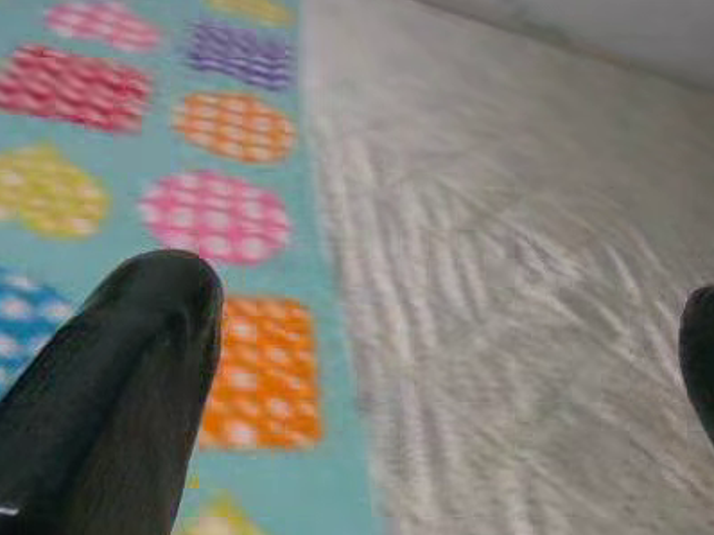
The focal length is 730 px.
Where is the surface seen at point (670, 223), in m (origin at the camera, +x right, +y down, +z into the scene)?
(0.401, -0.056, 0.910)

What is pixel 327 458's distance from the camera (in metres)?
0.479

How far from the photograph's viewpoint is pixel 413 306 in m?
0.630

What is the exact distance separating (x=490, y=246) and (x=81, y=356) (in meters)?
0.687

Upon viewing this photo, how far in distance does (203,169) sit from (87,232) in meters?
0.143

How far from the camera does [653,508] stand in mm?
529

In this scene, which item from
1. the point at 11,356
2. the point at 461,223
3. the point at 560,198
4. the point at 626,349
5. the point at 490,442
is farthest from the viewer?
the point at 560,198

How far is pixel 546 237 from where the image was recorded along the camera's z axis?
0.787m

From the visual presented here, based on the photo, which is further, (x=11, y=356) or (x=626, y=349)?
(x=626, y=349)

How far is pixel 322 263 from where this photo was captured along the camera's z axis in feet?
2.076

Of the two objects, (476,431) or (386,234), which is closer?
(476,431)

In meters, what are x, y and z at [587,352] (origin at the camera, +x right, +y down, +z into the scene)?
(0.209, 0.077, 0.651)

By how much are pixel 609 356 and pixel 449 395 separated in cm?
18.9

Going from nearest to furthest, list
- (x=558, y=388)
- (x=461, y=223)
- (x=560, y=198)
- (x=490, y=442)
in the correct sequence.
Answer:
1. (x=490, y=442)
2. (x=558, y=388)
3. (x=461, y=223)
4. (x=560, y=198)

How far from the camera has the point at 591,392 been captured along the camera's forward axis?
0.610 meters

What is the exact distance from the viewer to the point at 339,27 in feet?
3.507

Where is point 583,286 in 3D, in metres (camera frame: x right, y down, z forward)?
(0.233, 0.020, 0.735)

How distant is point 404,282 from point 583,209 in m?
0.328

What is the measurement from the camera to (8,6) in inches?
31.58

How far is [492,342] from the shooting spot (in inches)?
24.61

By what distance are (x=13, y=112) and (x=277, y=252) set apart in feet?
0.885

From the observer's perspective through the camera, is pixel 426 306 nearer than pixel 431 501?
No

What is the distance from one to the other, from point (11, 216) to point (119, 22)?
374 mm
